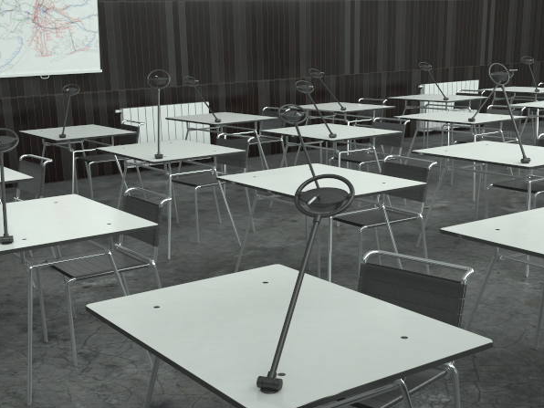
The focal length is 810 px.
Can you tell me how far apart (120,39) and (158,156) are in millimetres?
3632

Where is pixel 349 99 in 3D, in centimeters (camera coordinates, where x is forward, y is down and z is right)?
(1030, -130, 96)

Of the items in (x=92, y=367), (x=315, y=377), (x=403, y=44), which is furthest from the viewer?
(x=403, y=44)

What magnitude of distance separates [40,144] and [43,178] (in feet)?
10.9

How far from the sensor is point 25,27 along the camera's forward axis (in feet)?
25.2

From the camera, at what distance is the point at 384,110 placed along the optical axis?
10686 millimetres

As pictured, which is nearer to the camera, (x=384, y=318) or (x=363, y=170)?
(x=384, y=318)

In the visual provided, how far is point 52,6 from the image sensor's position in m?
7.78

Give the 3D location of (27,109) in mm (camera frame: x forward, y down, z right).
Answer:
(7904, -924, -2400)

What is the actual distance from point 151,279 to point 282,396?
3.17 m

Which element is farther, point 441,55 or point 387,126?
point 441,55

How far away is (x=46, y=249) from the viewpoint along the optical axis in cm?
552

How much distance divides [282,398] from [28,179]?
319 cm

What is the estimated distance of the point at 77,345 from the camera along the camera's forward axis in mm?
3759

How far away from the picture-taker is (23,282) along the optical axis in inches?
188

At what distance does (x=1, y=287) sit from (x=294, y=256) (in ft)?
6.02

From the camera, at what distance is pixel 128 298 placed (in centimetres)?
236

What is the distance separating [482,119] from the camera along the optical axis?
695 cm

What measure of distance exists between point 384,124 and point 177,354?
16.6 feet

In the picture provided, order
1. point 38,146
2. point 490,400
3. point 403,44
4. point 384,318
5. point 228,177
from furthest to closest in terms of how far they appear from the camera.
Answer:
1. point 403,44
2. point 38,146
3. point 228,177
4. point 490,400
5. point 384,318

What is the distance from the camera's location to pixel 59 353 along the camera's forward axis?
3.66m

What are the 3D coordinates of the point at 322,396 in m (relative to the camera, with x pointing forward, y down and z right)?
(1.70, 0.41, 0.11)
